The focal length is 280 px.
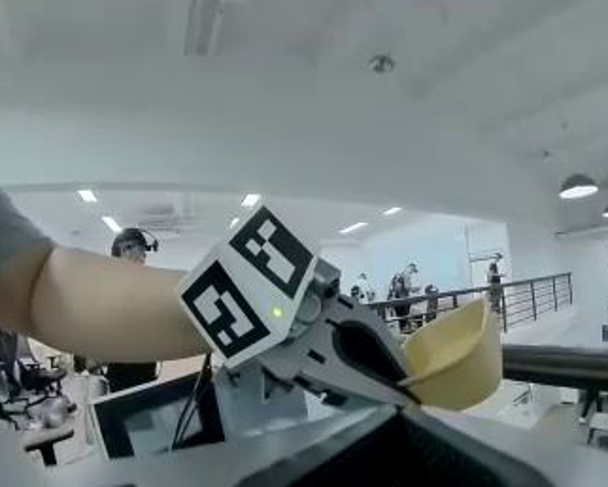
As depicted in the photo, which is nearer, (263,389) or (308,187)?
(263,389)

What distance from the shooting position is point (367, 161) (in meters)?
3.078

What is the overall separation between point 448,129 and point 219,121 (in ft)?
9.760

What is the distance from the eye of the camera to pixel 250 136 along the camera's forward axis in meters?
2.651

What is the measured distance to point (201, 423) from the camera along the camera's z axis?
29.75 inches

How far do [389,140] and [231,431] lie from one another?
10.558ft

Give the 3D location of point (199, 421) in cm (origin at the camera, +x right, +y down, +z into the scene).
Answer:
(-32.4, 48.6, 75.4)

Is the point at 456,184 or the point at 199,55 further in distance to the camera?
the point at 456,184

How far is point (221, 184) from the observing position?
8.343ft

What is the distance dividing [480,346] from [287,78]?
318.1cm

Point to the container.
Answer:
[459,357]

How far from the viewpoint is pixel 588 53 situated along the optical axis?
178.9 centimetres

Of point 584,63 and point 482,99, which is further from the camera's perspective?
point 482,99

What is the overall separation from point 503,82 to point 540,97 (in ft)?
2.131

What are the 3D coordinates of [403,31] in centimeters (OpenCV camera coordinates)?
(80.6, -209.8, 234.7)

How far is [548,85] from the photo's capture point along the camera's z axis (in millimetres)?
2424

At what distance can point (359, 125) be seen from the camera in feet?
10.060

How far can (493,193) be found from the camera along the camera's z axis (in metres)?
3.877
